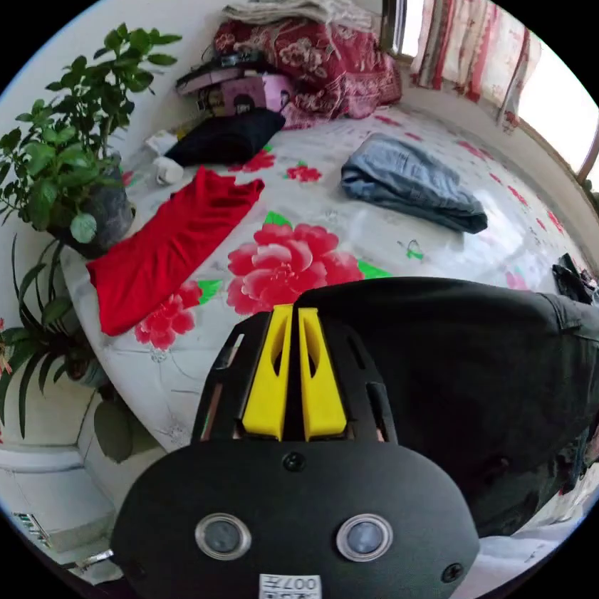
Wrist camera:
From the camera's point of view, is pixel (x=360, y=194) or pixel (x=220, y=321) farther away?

pixel (x=360, y=194)

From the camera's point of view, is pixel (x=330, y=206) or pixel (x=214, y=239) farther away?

pixel (x=330, y=206)

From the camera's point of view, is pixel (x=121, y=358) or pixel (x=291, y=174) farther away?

pixel (x=291, y=174)

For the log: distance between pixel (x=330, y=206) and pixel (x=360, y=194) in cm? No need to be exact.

~6 cm

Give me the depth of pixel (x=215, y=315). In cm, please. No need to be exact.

~24 cm

